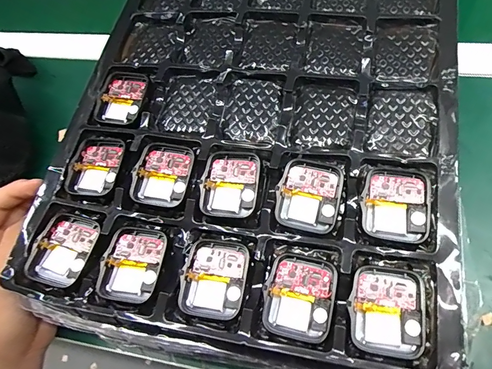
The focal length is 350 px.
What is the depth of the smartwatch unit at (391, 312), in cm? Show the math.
Endpoints: (388, 268), (388, 357)
True size ~ 4.7 cm
Size in pixels = 357 - 268 = 89 px
Depth = focal length * true size / size in pixels = 350 * 4.7 / 89 = 18.5 cm
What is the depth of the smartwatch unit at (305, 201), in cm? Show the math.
Endpoints: (309, 160), (309, 232)
True size ~ 4.4 cm
Size in pixels = 232 - 160 = 72 px
Depth = focal length * true size / size in pixels = 350 * 4.4 / 72 = 21.4 cm
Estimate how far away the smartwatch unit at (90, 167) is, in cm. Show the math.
Endpoints: (68, 167), (119, 167)
True size ~ 3.6 cm
Size in pixels = 119 - 68 = 51 px
Depth = focal length * true size / size in pixels = 350 * 3.6 / 51 = 24.7 cm
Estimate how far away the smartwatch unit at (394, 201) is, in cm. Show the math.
Endpoints: (394, 170), (394, 241)
True size ~ 4.1 cm
Size in pixels = 241 - 170 = 71 px
Depth = focal length * true size / size in pixels = 350 * 4.1 / 71 = 20.2 cm
